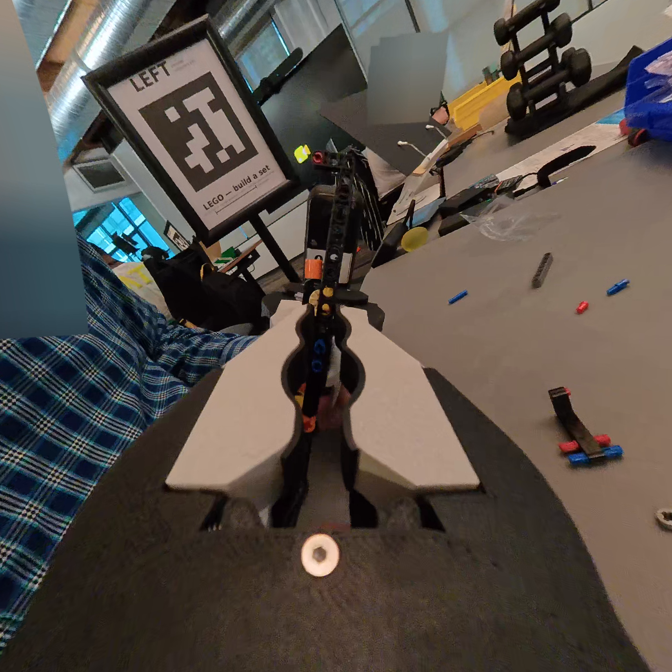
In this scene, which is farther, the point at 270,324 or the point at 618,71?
the point at 618,71

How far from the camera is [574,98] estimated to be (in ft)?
2.861

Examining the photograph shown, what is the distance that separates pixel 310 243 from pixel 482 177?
0.778 metres

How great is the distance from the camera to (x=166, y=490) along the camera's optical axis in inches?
2.40

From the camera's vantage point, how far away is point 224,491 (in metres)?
0.061

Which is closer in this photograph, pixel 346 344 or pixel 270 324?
pixel 346 344

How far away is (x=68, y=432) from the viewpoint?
0.616 feet

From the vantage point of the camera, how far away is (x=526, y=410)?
0.731ft

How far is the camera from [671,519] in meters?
0.144

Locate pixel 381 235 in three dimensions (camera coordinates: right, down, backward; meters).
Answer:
(0.293, -0.673, -2.126)

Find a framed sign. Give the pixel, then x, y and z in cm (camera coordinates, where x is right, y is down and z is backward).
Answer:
(192, 131), at (-26.9, -37.8, -57.7)

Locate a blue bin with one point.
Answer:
(665, 95)

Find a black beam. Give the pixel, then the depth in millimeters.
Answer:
(542, 270), 330 millimeters

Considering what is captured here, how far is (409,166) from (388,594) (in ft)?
3.060

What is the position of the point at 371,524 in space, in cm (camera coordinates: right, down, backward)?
(2.2, 12.4, -20.8)

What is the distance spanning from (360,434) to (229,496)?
3.1 centimetres

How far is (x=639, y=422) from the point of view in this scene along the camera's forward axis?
7.15 inches

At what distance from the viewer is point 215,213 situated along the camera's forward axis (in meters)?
0.622

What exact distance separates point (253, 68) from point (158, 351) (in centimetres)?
544.7

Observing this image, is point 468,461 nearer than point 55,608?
No
